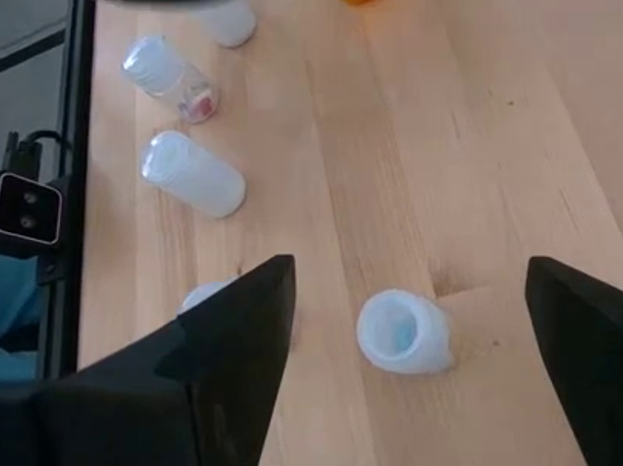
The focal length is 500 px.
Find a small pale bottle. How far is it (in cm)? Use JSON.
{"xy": [182, 168], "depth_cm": 27.1}
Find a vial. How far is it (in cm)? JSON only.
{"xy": [159, 71], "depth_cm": 30.8}
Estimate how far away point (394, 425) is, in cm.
24.2
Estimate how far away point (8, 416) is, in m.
0.034
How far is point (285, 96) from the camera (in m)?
0.336
